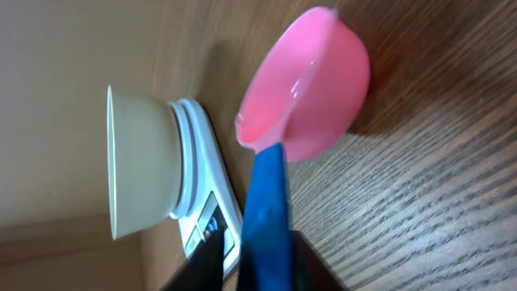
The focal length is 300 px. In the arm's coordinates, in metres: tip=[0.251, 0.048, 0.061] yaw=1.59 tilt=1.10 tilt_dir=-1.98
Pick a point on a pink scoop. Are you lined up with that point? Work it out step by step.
Pink scoop: pixel (307, 89)
Going straight down, the gripper lands at: (402, 210)
Error right in the picture ≈ -0.006 m
Error up in the picture ≈ 0.051 m
Picture right, in the arm's axes = (cos(yaw), sin(yaw)) = (cos(1.59), sin(1.59)) = (-0.019, 1.000)
Picture up, in the arm's axes = (-sin(yaw), cos(yaw)) = (-1.000, -0.019)
Move = error right × picture right + error up × picture up = -0.006 × (-0.019, 1.000) + 0.051 × (-1.000, -0.019) = (-0.051, -0.007) m
Goal = tip + move = (0.251, 0.048) + (-0.051, -0.007) = (0.200, 0.041) m
Length of the move = √((-0.051)² + (-0.007)²) = 0.051 m
Lined up (within 0.02 m)? 0.051 ≥ 0.02, so no
